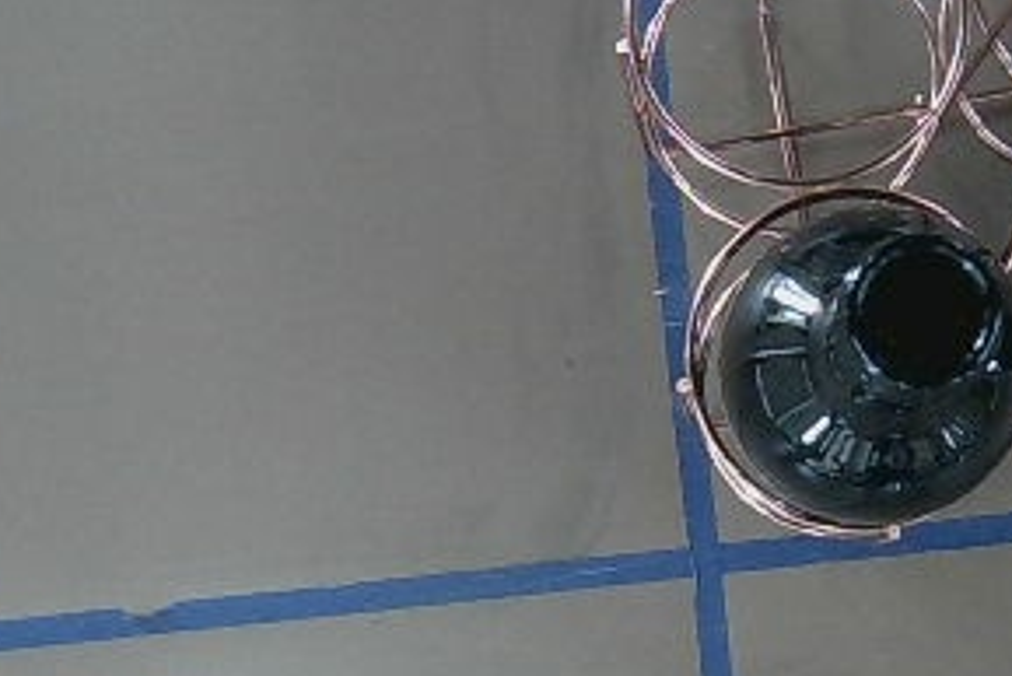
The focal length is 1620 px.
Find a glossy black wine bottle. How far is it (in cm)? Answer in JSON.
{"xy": [873, 359], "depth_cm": 26.8}
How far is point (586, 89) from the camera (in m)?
0.52
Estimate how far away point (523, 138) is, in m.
0.52
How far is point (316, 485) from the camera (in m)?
0.53
